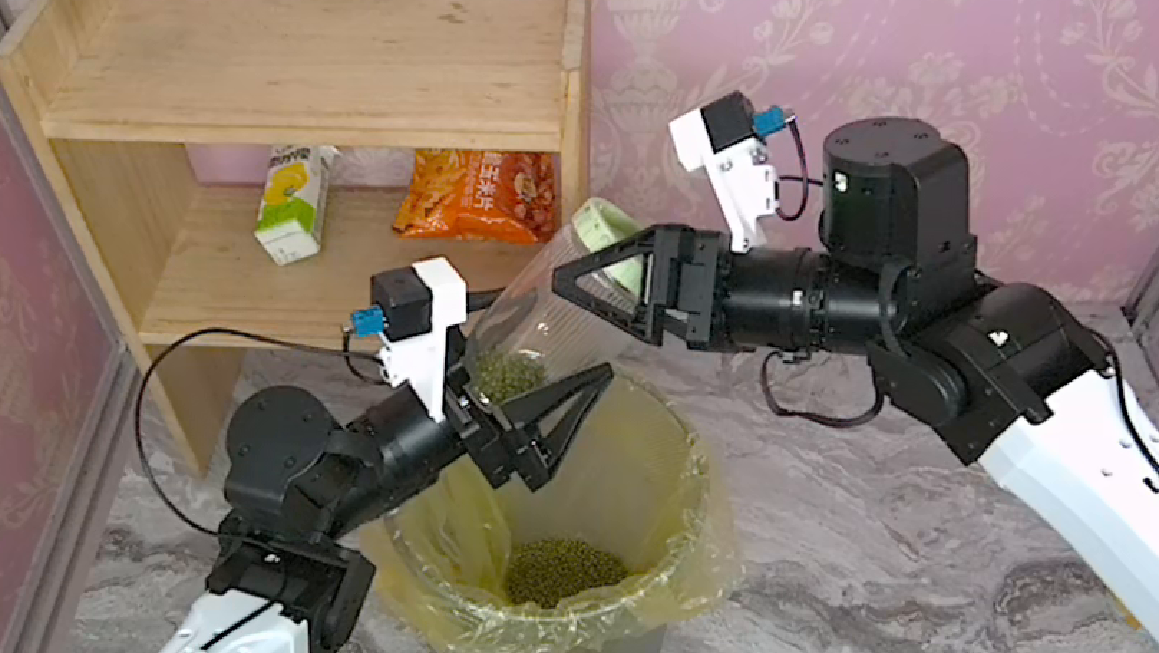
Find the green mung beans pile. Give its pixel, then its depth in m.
(537, 570), 0.973 m
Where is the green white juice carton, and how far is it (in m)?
(296, 180), 0.971 m
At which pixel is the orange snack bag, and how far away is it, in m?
(446, 194), 0.972 m
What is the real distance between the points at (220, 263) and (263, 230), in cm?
6.0
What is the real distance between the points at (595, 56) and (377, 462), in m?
0.54
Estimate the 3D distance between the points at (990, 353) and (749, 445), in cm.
61.4
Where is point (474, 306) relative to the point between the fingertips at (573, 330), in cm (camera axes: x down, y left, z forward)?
-1.6, 6.4, 0.5
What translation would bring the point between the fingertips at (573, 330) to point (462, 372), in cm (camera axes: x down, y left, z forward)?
2.8, 6.8, -3.1
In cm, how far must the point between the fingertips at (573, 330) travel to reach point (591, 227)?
8.6
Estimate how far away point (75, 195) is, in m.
0.81
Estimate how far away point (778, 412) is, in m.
0.62
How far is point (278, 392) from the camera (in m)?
0.58
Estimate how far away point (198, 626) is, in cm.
56.8
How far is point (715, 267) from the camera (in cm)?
57.8
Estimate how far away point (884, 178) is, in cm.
51.4
